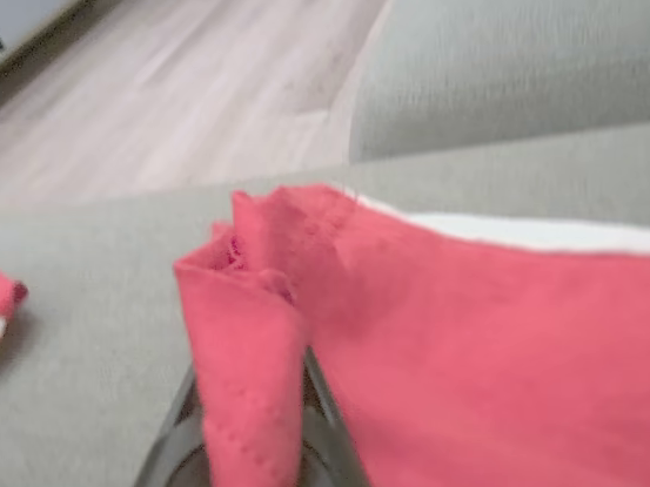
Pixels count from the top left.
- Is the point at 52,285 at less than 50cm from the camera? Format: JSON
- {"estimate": true}
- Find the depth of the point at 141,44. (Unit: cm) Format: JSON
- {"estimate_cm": 206.4}
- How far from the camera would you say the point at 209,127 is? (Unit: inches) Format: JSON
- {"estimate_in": 52.9}
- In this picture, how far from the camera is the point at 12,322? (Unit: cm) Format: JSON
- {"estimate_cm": 30.8}
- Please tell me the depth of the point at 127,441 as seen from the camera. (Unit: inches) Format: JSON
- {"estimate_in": 8.4}
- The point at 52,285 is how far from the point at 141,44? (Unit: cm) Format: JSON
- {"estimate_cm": 195.2}
